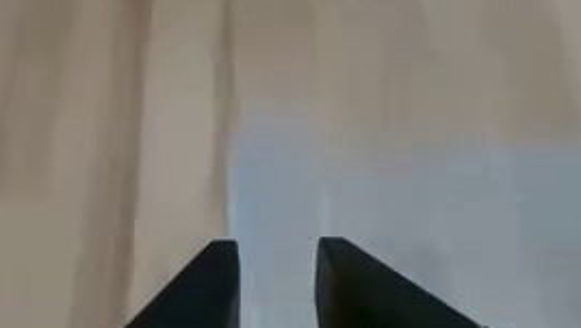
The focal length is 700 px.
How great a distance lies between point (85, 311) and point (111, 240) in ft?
0.116

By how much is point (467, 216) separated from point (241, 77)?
133 mm

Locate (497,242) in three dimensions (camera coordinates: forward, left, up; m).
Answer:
(0.339, -0.094, -0.036)

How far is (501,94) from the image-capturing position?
382 millimetres

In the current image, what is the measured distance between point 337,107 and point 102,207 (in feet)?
0.427

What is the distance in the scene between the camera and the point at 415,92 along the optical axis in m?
0.379

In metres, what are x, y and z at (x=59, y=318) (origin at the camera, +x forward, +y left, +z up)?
(0.302, 0.102, -0.068)

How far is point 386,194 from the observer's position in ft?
1.138

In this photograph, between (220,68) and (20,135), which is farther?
(220,68)

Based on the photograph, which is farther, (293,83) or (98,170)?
(293,83)

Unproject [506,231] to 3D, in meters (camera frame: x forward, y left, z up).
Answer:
(0.342, -0.099, -0.031)

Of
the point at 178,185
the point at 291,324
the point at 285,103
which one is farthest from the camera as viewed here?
the point at 285,103

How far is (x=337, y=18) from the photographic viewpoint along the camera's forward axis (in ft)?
1.310

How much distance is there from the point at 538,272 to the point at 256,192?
0.133m

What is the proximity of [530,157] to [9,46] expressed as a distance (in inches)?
11.03

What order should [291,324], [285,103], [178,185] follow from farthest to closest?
1. [285,103]
2. [178,185]
3. [291,324]

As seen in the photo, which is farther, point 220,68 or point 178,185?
point 220,68

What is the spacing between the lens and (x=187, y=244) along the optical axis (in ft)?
1.065

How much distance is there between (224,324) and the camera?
7.6 centimetres

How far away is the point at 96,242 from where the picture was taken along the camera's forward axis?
0.321 m

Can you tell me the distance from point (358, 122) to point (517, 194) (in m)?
0.083

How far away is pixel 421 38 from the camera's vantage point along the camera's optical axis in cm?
39.7

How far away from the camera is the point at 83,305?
306 millimetres
